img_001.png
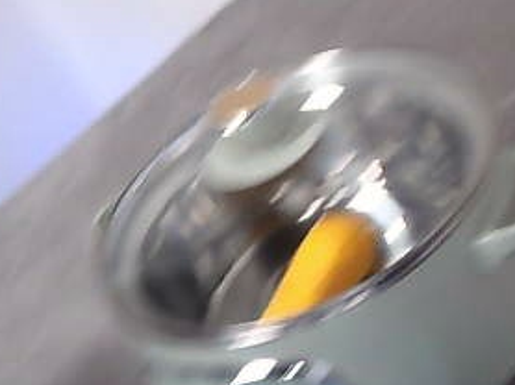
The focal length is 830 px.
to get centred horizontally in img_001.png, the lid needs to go left.
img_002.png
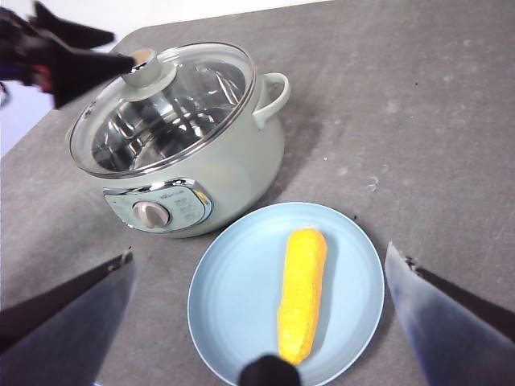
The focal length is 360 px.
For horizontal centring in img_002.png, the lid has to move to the right.
